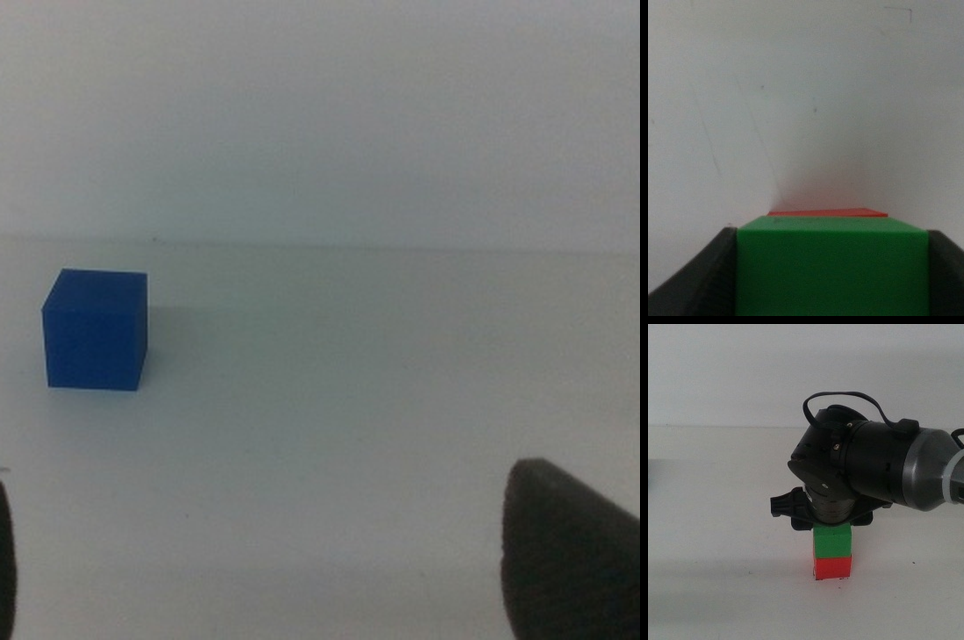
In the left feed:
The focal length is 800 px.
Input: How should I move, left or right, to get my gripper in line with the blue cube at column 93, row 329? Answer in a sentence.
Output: In this image, the blue cube at column 93, row 329 sits on the gripper's left.
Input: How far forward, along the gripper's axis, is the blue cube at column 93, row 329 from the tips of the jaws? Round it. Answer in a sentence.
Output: The fingertips would come level with the blue cube at column 93, row 329 after a forward move of 30 cm.
